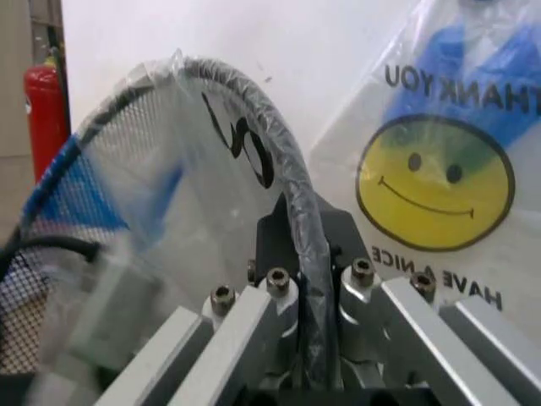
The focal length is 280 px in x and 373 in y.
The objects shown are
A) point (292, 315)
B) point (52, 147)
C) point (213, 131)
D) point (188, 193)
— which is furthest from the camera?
point (52, 147)

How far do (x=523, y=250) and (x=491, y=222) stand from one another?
0.124 feet

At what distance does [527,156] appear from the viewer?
0.268 m

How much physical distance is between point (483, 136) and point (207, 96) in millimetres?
278

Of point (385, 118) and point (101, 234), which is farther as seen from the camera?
point (385, 118)

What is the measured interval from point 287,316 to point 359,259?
0.028m

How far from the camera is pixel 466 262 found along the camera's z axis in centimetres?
31.3

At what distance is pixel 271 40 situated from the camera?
38.7 centimetres

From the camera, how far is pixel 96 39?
573mm

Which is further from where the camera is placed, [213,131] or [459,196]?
[459,196]

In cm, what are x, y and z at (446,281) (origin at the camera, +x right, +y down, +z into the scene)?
(21.6, 6.7, 32.7)

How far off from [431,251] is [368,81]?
0.551 feet

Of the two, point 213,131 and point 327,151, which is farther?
point 327,151

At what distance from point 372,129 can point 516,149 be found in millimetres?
136

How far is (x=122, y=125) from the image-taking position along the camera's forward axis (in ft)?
0.613

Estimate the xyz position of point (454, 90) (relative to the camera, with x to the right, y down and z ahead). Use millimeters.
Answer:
(192, -89, 279)

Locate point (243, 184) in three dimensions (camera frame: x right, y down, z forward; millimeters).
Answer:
(-14, -10, 167)

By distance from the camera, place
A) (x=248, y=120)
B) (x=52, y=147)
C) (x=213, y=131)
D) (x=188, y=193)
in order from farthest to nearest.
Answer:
(x=52, y=147) > (x=188, y=193) > (x=213, y=131) > (x=248, y=120)

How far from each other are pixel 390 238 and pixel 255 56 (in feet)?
0.870

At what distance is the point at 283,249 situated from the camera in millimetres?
104

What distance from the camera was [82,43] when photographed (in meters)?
0.598

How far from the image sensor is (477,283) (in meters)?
0.314

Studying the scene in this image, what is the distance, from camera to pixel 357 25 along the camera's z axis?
33.0 centimetres
